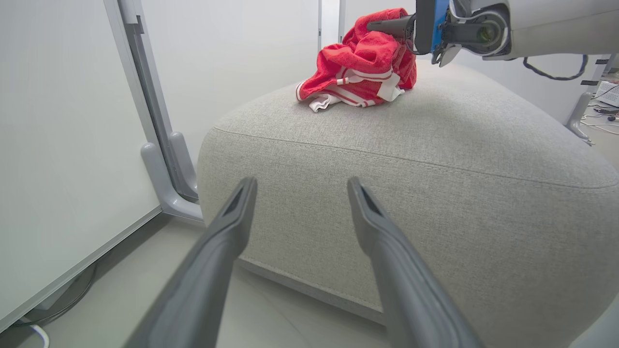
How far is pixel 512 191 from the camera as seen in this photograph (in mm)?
218

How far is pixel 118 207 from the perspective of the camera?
503 millimetres

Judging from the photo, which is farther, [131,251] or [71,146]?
[131,251]

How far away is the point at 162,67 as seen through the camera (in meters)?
0.542

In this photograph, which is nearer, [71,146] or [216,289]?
[216,289]

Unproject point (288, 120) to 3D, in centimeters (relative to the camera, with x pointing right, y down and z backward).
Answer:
(-3.0, -6.5, -33.1)

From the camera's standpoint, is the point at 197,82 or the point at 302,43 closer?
the point at 197,82

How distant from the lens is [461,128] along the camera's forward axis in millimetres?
271

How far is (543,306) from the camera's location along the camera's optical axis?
22.3 centimetres

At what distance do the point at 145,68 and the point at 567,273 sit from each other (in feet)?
2.454

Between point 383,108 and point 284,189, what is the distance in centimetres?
17.3

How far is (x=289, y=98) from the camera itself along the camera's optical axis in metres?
0.392

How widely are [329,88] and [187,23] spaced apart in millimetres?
477

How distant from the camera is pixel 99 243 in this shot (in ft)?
1.559

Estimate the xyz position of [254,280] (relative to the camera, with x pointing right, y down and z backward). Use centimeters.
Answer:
(-11.9, 24.5, -50.2)

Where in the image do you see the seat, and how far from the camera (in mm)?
[434,159], 247 mm

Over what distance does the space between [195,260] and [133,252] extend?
2.189 feet

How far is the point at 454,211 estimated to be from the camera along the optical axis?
0.233 meters
